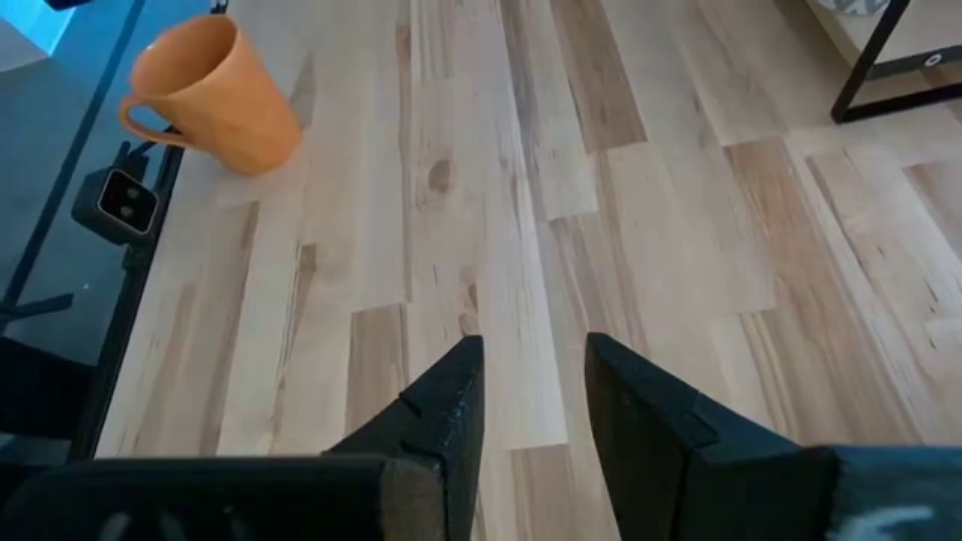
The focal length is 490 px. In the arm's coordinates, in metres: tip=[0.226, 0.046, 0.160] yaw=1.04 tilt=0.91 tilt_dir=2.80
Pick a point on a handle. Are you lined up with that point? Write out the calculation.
Handle: at (166, 137)
Spot straight below the gripper: (590, 469)
Gap right in the picture ~ -0.312 m
Gap up in the picture ~ 0.255 m
Picture right, in the arm's axes = (cos(yaw), sin(yaw)) = (cos(1.04), sin(1.04)) = (0.506, 0.862)
Picture up, in the arm's axes = (-sin(yaw), cos(yaw)) = (-0.862, 0.506)
Move = gap right * picture right + gap up * picture up = -0.312 * (0.506, 0.862) + 0.255 * (-0.862, 0.506) = (-0.378, -0.140) m
Target = tip + move = (0.226, 0.046) + (-0.378, -0.140) = (-0.152, -0.094) m
Distance to move = sqrt((-0.378)**2 + (-0.140)**2) = 0.403 m
Lined up (within 0.02 m)? 0.403 >= 0.02, so no
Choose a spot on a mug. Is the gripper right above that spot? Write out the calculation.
Mug: at (229, 105)
Spot straight below the gripper: (590, 469)
Gap right in the picture ~ -0.231 m
Gap up in the picture ~ 0.245 m
Picture right, in the arm's axes = (cos(yaw), sin(yaw)) = (cos(1.04), sin(1.04)) = (0.506, 0.862)
Picture up, in the arm's axes = (-sin(yaw), cos(yaw)) = (-0.862, 0.506)
Move = gap right * picture right + gap up * picture up = -0.231 * (0.506, 0.862) + 0.245 * (-0.862, 0.506) = (-0.328, -0.075) m
Target = tip + move = (0.226, 0.046) + (-0.328, -0.075) = (-0.102, -0.029) m
Distance to move = sqrt((-0.328)**2 + (-0.075)**2) = 0.336 m
Lined up (within 0.02 m)? 0.336 >= 0.02, so no
